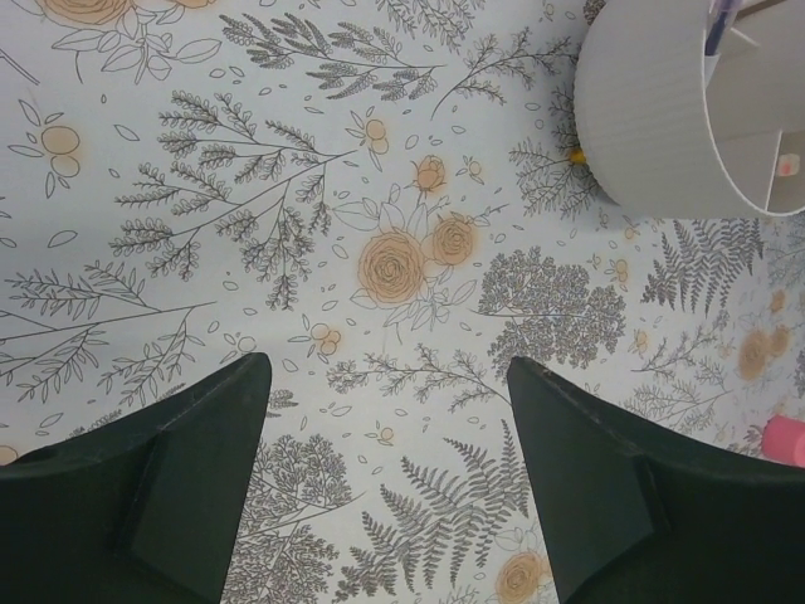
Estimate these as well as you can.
Ignoring sideways offset, the floral table cover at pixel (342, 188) is ahead of the fingertips along the gripper's axis by twelve centimetres.
From the hand's current position, the floral table cover is to the left.
